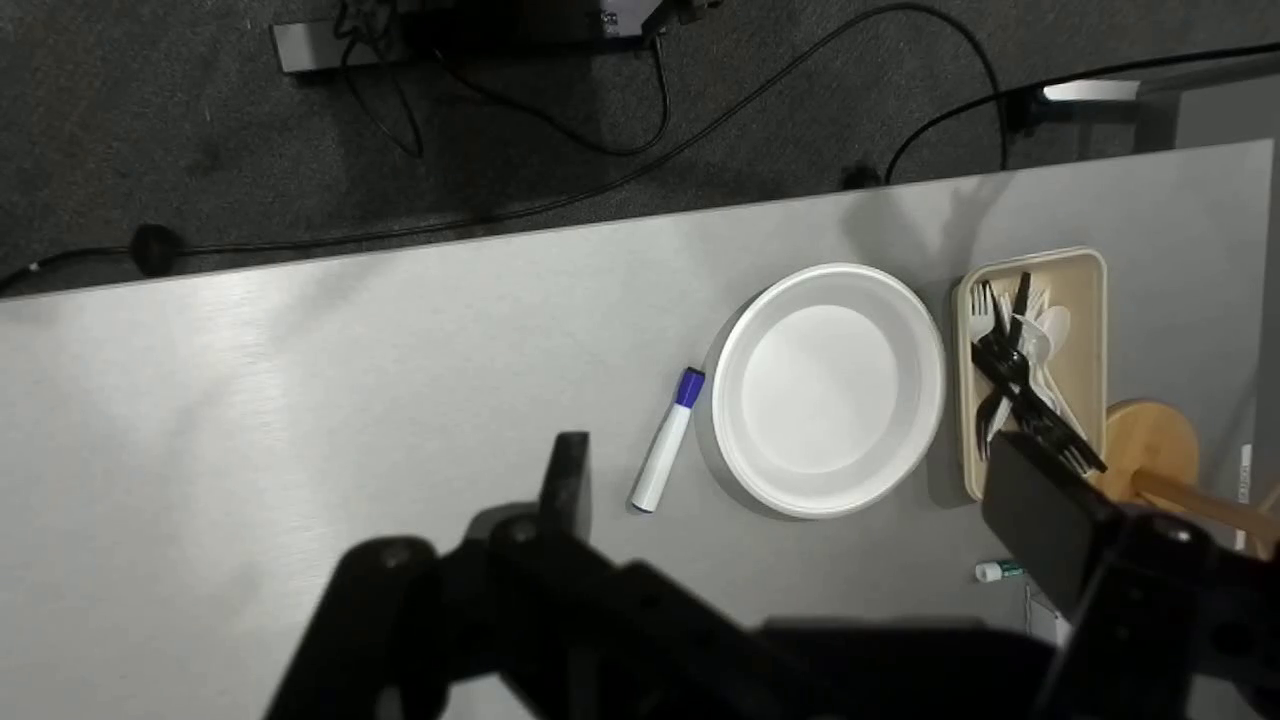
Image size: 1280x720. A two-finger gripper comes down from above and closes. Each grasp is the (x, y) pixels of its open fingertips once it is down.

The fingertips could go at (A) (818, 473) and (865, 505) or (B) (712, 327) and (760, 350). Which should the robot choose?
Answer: B

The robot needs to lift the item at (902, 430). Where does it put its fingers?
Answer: [[835, 460], [849, 518]]

